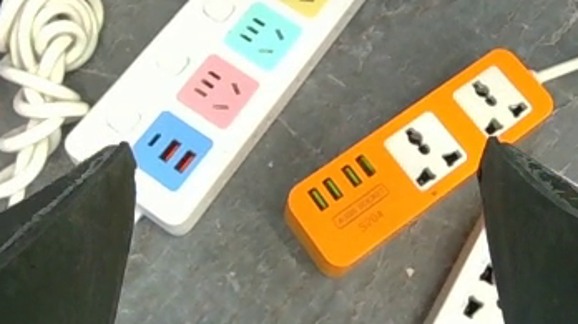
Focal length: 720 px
**Question:** Where would you grab the orange power strip, its right or left side, to pull it in toward the middle of the image?
A: right
B: left
**Answer:** B

**Question:** For the shortest reach from an image edge to the orange power strip, should the arm enter from the left or right edge?
A: right
B: left
**Answer:** A

